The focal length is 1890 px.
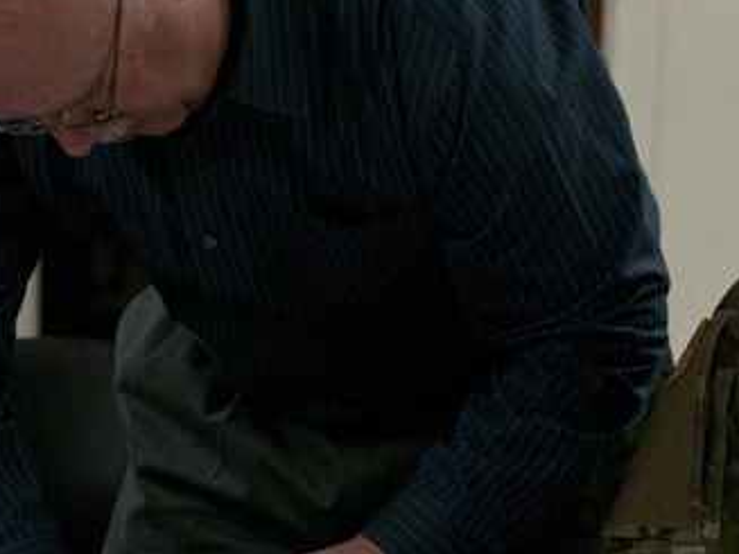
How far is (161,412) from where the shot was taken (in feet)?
5.96

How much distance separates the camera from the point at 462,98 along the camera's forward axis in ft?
4.88

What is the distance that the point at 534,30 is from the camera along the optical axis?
5.03 feet

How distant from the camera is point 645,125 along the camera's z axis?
10.8 feet

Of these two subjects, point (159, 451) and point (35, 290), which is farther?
point (35, 290)

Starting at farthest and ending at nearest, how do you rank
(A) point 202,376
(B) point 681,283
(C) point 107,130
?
(B) point 681,283, (A) point 202,376, (C) point 107,130

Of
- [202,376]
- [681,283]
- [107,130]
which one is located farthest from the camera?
[681,283]

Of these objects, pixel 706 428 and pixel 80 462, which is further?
pixel 80 462

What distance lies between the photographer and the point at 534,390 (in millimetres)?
1555

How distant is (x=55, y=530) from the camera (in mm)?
1668

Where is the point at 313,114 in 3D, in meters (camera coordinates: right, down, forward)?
(-0.05, -0.13, 1.52)

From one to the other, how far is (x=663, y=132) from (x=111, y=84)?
6.62 ft

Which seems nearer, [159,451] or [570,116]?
[570,116]

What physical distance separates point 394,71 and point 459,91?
2.3 inches

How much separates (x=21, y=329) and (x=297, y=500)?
1.67 m

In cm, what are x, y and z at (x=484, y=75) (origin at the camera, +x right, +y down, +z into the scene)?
(9, -16, 149)

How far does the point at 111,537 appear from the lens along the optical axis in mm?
1873

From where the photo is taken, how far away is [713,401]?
1489 mm

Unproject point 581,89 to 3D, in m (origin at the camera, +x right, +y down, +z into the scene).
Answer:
(0.17, -0.15, 1.56)

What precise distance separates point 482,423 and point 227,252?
0.26 metres

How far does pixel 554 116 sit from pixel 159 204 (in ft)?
1.14

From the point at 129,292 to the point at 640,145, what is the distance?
55.4 inches

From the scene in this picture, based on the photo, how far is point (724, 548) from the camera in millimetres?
1470
